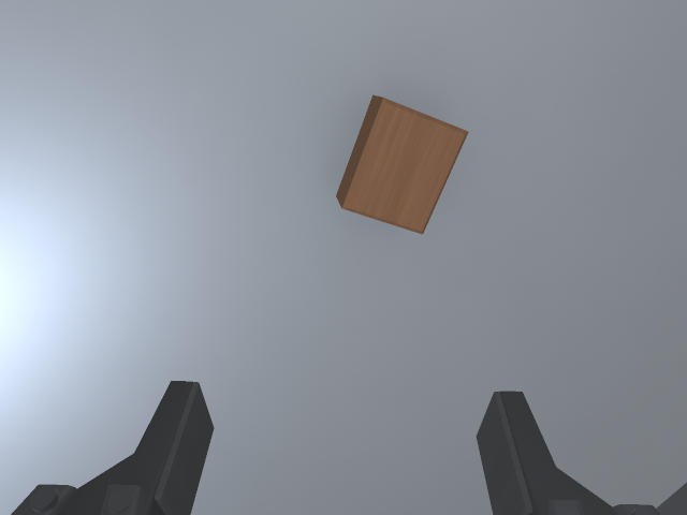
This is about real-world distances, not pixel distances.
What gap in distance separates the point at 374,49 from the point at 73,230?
0.119m

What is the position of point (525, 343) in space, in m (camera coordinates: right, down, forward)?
(0.082, 0.039, 0.198)

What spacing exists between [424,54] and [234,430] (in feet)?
0.557

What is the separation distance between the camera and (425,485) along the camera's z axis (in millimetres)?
225

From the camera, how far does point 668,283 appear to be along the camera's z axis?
0.644 ft

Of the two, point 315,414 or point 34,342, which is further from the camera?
point 315,414

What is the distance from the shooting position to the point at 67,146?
0.141 metres

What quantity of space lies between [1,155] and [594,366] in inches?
9.97

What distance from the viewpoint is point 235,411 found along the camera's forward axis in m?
0.190

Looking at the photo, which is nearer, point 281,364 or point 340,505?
point 281,364

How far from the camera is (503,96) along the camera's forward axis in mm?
154

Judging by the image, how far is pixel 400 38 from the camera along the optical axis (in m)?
0.142

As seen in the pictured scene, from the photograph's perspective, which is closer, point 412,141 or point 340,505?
point 412,141

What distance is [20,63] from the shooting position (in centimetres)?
13.1

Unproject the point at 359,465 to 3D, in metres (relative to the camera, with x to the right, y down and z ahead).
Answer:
(0.008, 0.101, 0.213)

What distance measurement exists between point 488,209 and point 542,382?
9.5cm

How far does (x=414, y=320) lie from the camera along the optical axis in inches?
7.29

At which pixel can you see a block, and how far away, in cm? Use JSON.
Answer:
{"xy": [399, 165], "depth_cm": 14.0}
